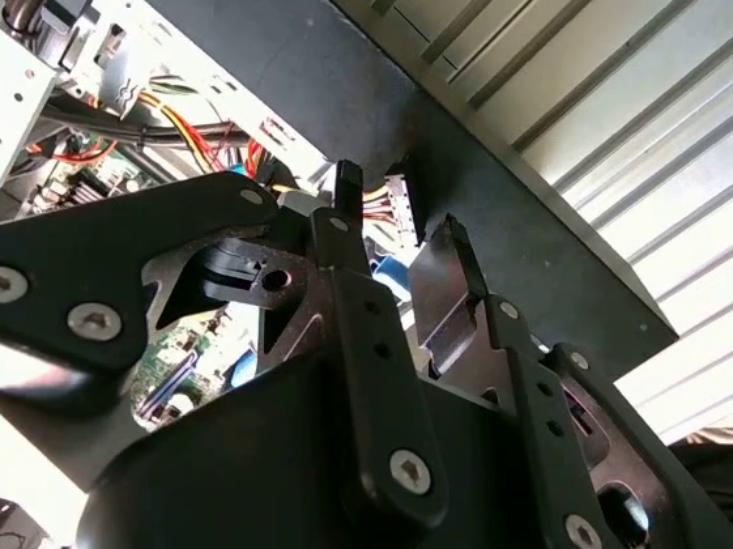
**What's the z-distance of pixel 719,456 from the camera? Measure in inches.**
27.1 in

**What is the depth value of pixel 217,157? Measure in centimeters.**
27.0 cm

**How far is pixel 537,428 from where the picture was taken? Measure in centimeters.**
8.4 cm

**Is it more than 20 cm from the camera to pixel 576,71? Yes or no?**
Yes

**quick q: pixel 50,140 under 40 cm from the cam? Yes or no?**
Yes

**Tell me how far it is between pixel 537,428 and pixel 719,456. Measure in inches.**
30.6 in

